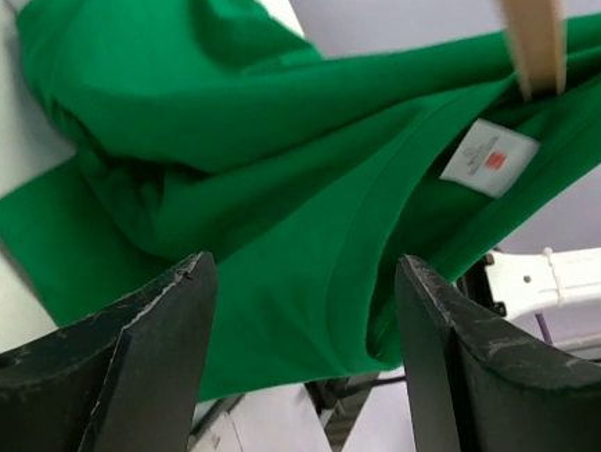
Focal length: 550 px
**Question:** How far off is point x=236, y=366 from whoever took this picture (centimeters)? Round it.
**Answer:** 26 centimeters.

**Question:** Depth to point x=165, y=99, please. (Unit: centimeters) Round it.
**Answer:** 28 centimeters.

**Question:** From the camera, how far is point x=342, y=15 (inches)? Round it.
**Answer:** 29 inches.

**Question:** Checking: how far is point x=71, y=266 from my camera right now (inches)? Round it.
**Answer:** 12 inches.

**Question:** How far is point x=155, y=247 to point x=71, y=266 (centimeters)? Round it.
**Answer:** 5 centimeters.

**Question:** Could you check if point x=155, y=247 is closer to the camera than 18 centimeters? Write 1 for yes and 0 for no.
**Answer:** 0

